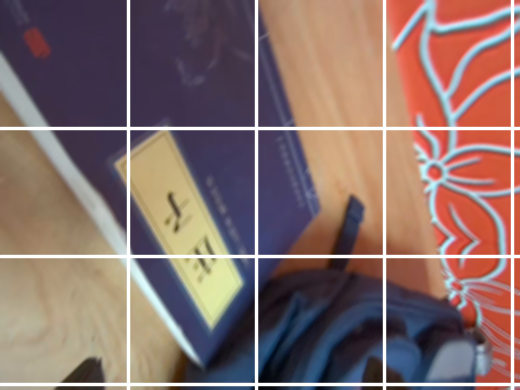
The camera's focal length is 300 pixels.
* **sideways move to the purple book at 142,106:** 3.5 centimetres left
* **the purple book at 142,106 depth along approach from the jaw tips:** 6.8 centimetres
